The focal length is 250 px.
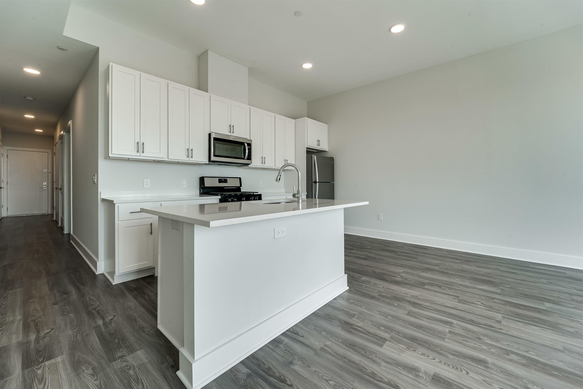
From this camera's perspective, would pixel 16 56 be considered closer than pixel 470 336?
No

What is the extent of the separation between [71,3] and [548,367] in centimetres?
498

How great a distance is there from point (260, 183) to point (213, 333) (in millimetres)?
3512

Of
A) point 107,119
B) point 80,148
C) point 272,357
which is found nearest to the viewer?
point 272,357

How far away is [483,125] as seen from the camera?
3682 mm

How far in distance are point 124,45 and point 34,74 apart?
6.62ft

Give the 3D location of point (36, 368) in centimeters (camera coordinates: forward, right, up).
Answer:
(138, -140, -96)

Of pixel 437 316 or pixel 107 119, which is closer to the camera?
pixel 437 316

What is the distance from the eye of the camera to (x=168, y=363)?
1.42 meters

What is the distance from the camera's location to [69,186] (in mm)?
4777

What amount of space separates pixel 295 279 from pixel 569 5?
406 cm

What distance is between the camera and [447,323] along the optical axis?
1870mm

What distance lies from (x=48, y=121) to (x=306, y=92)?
6.65 metres

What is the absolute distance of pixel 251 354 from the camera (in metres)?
1.51

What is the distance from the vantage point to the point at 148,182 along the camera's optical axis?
322 centimetres

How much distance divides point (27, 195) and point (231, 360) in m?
10.1

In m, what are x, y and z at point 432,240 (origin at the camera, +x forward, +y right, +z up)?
(4.16, 2.32, -0.76)

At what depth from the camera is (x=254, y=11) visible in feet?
9.11

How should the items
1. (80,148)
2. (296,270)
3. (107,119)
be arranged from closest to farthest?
(296,270), (107,119), (80,148)

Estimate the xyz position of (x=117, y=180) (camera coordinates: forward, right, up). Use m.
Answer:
(2.99, -2.07, 0.17)

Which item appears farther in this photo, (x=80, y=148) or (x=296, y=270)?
(x=80, y=148)

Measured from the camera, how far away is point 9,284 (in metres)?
2.50

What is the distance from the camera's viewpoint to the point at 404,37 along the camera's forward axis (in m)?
3.30
